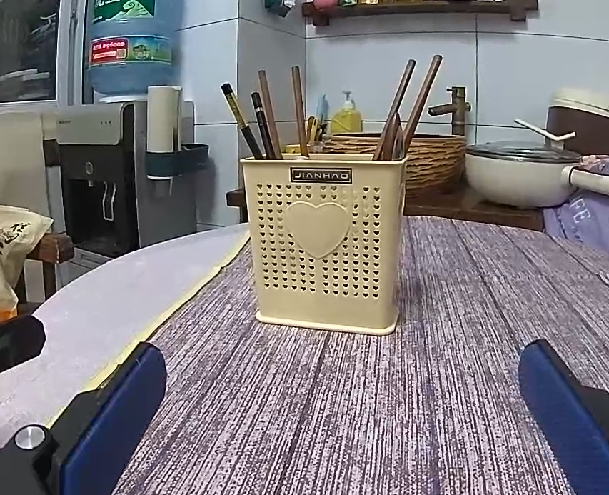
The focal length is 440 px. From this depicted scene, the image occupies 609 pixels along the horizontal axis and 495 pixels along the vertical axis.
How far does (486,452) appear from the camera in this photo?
22.5 cm

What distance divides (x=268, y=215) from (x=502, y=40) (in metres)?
1.141

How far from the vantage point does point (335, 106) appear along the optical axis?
142.7 centimetres

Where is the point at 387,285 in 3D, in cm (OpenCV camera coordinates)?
(7.1, 3.3, 37.4)

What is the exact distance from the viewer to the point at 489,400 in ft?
0.900

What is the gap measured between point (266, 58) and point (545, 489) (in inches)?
50.29

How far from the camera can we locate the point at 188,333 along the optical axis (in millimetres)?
396

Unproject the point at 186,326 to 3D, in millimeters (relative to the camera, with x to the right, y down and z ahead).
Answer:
(-113, 76, 408)

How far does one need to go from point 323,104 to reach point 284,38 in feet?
0.890

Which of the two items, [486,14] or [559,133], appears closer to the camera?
[559,133]

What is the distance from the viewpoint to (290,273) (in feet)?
1.296

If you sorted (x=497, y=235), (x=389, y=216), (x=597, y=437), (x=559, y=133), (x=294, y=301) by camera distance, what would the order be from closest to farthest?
1. (x=597, y=437)
2. (x=389, y=216)
3. (x=294, y=301)
4. (x=497, y=235)
5. (x=559, y=133)

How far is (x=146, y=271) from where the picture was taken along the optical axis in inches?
21.91

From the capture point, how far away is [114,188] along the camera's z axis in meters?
1.061

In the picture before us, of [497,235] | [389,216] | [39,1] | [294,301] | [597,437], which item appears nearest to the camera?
[597,437]

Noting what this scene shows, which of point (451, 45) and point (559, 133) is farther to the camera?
point (451, 45)

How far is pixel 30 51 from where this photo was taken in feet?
3.477

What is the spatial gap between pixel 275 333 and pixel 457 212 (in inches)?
24.53

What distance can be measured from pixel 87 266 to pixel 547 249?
1.157 metres

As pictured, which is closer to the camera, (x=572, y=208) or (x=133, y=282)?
(x=133, y=282)

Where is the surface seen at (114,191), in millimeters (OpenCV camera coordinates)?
(-497, -139, 1066)

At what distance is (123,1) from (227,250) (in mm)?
810

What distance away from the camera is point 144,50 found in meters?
1.032
